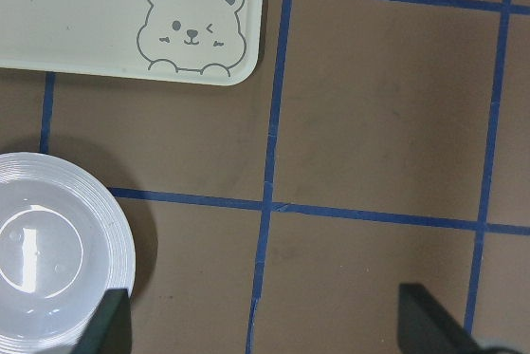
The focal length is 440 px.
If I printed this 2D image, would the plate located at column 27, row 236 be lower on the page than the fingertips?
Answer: No
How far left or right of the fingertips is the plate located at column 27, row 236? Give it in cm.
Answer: Left by 22.9 centimeters
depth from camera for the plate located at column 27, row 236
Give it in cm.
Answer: 47.0 centimeters
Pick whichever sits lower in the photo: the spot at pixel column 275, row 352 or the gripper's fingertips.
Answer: The spot at pixel column 275, row 352
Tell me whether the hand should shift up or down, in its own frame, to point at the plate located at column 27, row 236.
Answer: Down
